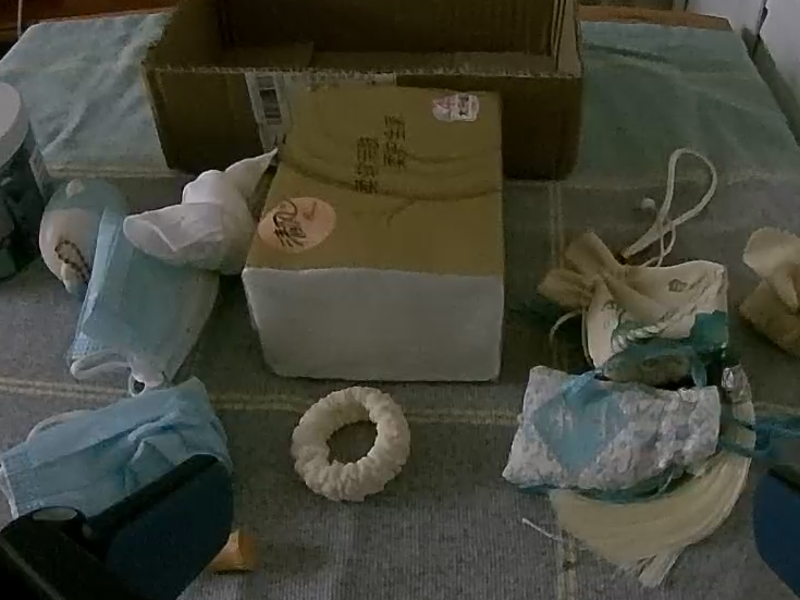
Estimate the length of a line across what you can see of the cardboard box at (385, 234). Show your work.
Physical size ≈ 9.1 cm
Edges: (255, 234), (502, 234)
Size in pixels = 502 - 255 = 247 px
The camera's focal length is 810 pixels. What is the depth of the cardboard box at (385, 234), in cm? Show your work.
Depth = focal length × physical size / size in pixels = 810 × 9.1 / 247 = 29.8 cm
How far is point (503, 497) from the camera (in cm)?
28.2
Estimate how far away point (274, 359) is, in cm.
30.8
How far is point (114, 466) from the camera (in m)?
0.252
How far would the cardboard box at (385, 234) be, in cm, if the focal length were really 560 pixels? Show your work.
Depth = focal length × physical size / size in pixels = 560 × 9.1 / 247 = 20.6 cm
